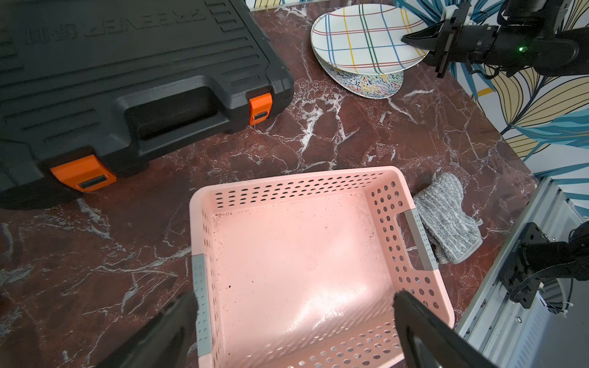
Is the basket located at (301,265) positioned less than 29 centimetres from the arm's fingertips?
yes

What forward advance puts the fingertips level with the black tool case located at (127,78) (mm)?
Around 211 millimetres forward.

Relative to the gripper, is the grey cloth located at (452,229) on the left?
no

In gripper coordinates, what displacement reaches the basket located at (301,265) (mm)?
Go 12 millimetres right, 154 millimetres down and 161 millimetres forward.

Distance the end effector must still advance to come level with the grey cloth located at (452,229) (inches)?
9.3 inches forward.

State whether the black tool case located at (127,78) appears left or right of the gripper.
Easy: left.

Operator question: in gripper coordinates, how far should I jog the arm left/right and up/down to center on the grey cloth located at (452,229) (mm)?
Move 290 millimetres right and 151 millimetres down.

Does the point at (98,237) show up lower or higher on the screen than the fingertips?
The point at (98,237) is higher in the image.

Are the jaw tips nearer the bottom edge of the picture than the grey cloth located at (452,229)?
Yes.

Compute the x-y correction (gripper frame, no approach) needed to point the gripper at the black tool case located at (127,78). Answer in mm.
Shift 199 millimetres left and 81 millimetres up.

